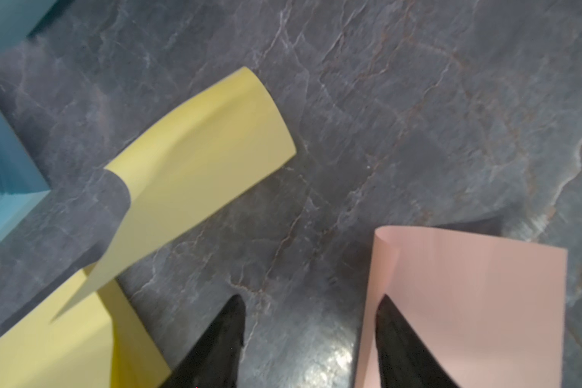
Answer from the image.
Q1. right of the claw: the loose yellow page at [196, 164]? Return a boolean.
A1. False

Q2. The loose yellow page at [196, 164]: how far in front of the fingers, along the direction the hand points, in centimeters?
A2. 3.6 cm.

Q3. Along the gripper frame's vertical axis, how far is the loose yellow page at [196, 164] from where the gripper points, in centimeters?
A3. 3.9 cm up.

